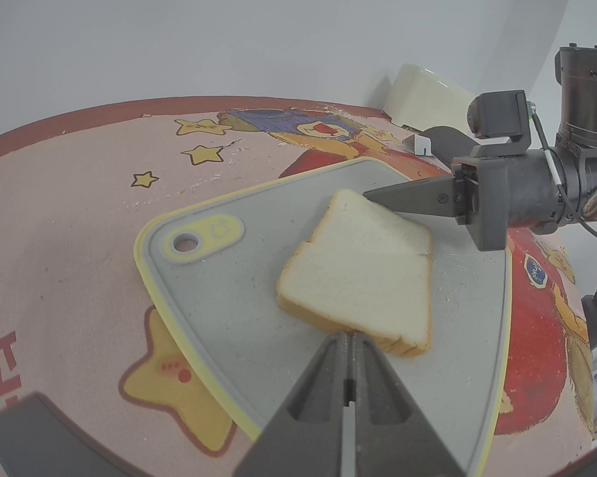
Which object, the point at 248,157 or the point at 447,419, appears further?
the point at 248,157

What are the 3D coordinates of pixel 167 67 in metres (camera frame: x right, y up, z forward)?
(-0.208, 0.245, 0.269)

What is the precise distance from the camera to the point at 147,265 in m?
0.105

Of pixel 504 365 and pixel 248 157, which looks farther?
pixel 248 157

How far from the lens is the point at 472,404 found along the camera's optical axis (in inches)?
2.96

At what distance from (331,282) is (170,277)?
76 millimetres

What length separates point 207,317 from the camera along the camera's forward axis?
9.5 centimetres

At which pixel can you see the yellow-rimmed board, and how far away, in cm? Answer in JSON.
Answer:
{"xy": [220, 296], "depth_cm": 10.4}

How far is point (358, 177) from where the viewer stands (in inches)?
8.49

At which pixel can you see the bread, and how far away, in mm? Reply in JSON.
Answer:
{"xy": [360, 279], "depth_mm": 104}

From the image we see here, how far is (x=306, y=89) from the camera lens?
434 mm

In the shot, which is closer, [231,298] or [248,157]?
[231,298]

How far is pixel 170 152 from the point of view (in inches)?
7.43

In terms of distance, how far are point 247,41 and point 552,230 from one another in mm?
471

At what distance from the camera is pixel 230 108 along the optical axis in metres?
0.305

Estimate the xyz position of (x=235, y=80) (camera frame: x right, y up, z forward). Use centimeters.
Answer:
(-12.1, 27.0, 34.4)

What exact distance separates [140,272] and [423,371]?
0.470 feet

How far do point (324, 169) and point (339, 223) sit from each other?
10.1 centimetres

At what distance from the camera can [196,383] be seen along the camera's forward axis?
7.8cm
